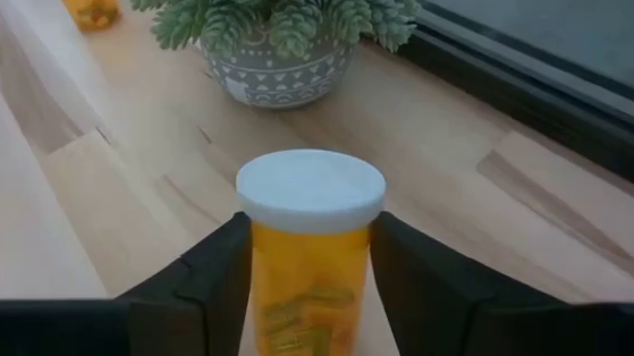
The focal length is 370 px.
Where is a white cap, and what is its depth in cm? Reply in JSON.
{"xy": [310, 189], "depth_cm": 10.3}
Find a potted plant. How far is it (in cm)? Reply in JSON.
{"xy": [279, 13], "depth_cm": 15.0}
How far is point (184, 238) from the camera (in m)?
0.181
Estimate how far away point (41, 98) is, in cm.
25.5
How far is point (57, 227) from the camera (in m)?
0.190
